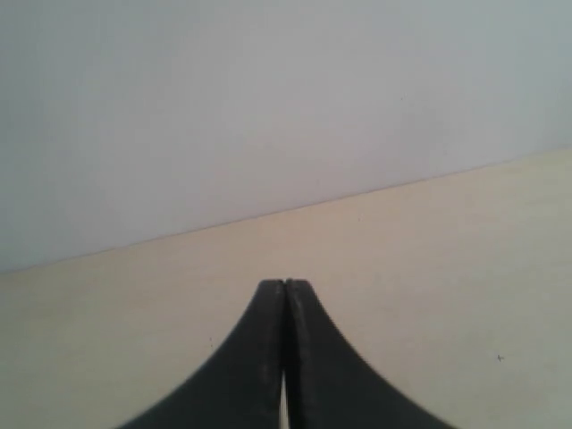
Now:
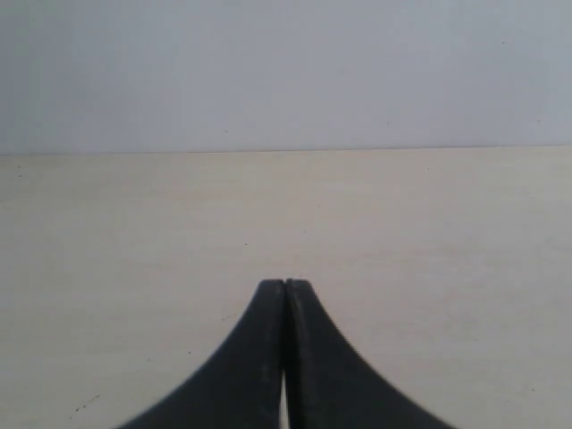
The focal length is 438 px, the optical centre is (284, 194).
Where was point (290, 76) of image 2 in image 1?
[224, 162]
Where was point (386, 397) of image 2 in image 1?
on the gripper
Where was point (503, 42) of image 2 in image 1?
[401, 102]
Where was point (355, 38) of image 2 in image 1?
[275, 122]
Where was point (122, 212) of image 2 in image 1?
[93, 326]
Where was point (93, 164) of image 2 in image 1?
[55, 275]
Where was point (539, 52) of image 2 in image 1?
[433, 104]
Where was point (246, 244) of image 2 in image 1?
[210, 338]
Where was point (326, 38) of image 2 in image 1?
[250, 126]
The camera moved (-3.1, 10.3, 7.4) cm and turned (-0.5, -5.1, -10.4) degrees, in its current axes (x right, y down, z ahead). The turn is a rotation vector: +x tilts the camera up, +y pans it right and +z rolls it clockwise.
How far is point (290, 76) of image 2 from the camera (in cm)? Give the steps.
Match in image 1: (224, 162)
Lens distortion: small
Without the rotation = (224, 162) rotated by (0.5, 5.1, 10.4) degrees = (270, 152)
Disparity in y = 152 - 76 = 76 px
Pixels from centre = 152 - 194 = -42 px
Depth = (focal length × move down - pixels from centre × move ahead) / disparity = (438 × 10.3 - (-42) × 7.4) / 76 = (4511.4 - (-310.8)) / 76 = 4822.2 / 76 = 63.4 cm
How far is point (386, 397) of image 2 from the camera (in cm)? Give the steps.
Match in image 1: it moves with the camera, so can't triangulate
Depth ≈ 6.7 cm
